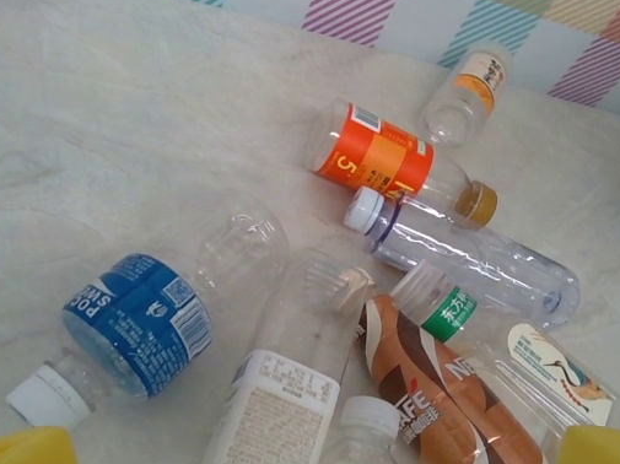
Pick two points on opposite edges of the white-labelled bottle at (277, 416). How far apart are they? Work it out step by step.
True size ~ 4.8 cm
Opposite edges: (226, 399), (327, 433)
Size in pixels = sqrt((327 - 226)**2 + (433 - 399)**2) = 107 px
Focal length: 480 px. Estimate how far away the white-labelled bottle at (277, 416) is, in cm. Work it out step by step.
Distance from the camera = focal length * true size / size in pixels = 480 * 4.8 / 107 = 21.5 cm
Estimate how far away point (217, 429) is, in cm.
21.4
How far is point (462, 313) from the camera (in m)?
0.311
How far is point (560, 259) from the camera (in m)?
0.453
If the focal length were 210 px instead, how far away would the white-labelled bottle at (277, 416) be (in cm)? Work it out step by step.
Distance from the camera = focal length * true size / size in pixels = 210 * 4.8 / 107 = 9.4 cm
